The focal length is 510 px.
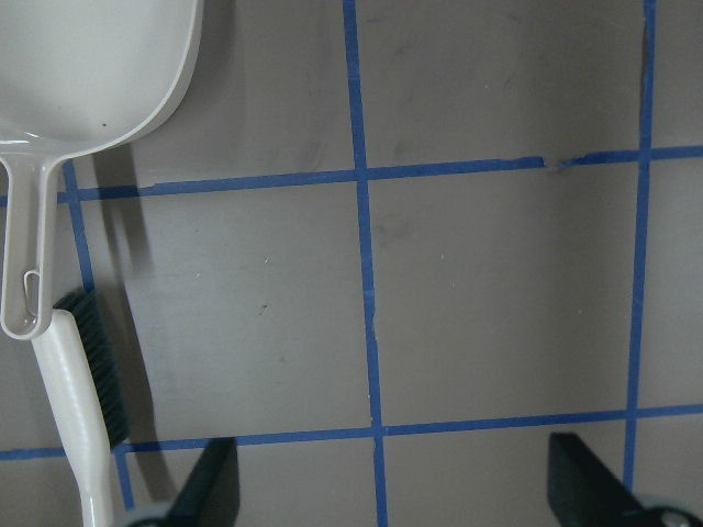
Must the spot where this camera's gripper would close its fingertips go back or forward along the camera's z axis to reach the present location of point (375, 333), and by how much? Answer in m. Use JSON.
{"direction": "forward", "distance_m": 0.289}

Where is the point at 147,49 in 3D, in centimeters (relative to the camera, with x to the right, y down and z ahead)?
(-16.4, -16.4, 39.5)

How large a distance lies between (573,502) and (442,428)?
1.160 ft

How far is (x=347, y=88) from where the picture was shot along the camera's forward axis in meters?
0.402

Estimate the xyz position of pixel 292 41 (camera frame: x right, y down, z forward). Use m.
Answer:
(-0.051, -0.170, 0.395)

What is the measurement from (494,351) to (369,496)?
0.186 m

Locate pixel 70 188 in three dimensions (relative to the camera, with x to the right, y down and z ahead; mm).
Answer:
(-239, -60, 422)

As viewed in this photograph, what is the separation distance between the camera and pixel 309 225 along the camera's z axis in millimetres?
428

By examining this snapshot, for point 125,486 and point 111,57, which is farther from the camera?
point 125,486

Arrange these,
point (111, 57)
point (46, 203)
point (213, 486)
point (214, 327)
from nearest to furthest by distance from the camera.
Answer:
1. point (213, 486)
2. point (46, 203)
3. point (111, 57)
4. point (214, 327)

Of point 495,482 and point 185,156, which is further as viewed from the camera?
point 495,482

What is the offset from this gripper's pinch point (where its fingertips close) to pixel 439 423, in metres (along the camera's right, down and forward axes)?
(0.065, 0.090, 0.308)

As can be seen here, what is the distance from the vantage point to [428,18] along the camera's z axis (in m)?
0.390

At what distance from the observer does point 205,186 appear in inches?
16.56

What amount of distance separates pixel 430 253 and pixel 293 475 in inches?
9.80

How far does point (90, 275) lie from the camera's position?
0.438 metres

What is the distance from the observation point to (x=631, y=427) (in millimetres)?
467

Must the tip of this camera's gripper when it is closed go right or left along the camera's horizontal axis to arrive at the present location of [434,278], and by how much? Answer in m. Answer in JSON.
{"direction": "right", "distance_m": 0.055}

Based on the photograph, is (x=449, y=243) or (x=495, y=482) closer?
(x=449, y=243)

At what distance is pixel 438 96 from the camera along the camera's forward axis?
15.87 inches

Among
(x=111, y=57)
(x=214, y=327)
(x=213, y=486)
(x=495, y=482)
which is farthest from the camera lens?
(x=495, y=482)

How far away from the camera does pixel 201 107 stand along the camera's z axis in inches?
16.01

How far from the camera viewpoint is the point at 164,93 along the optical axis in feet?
1.313

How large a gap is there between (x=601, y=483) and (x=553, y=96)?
353 millimetres

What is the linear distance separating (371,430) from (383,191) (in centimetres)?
22.1

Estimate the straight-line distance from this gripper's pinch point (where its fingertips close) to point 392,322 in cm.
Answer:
28.7

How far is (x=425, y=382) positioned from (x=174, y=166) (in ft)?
0.939
